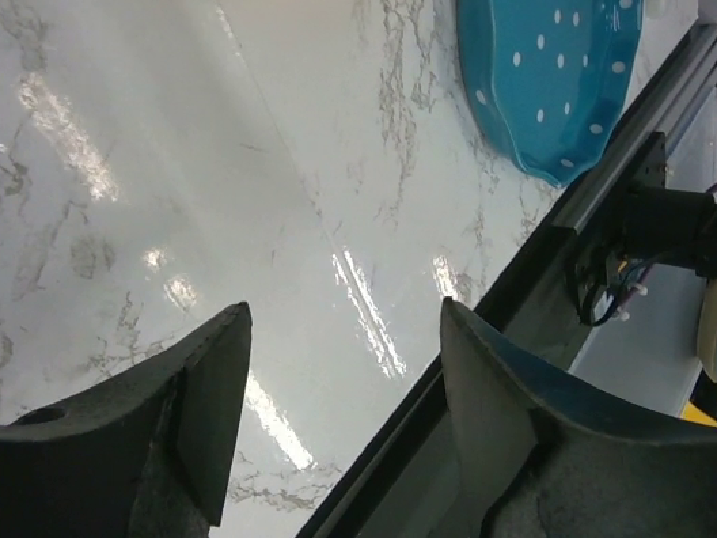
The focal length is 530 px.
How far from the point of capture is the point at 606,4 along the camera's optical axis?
0.345 meters

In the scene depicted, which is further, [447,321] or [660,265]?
[660,265]

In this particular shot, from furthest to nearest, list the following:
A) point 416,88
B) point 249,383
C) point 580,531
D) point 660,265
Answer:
1. point 660,265
2. point 416,88
3. point 249,383
4. point 580,531

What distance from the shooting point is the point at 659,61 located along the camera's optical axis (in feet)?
1.559

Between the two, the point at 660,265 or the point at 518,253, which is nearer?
the point at 518,253

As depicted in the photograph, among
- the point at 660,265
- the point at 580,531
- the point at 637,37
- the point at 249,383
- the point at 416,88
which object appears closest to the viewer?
the point at 580,531

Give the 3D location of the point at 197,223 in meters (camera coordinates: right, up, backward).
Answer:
(-0.055, 0.016, -0.180)

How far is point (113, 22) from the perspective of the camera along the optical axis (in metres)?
0.146

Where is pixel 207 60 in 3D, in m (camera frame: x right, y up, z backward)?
(-0.049, 0.068, -0.169)

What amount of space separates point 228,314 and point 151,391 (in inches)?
1.93

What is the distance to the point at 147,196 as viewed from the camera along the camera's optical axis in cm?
16.5

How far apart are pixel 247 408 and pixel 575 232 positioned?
0.296 metres

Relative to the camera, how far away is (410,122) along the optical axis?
24.7 centimetres

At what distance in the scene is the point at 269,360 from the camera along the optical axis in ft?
0.711

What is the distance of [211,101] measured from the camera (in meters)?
0.173

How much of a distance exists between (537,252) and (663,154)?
22.0 cm

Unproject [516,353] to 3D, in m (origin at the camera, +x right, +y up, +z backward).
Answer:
(0.031, -0.017, -0.106)

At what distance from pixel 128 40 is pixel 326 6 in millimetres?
80

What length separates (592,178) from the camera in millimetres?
431

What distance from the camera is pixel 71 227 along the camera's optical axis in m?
0.151

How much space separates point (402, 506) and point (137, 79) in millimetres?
264

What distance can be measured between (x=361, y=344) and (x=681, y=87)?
0.479 m
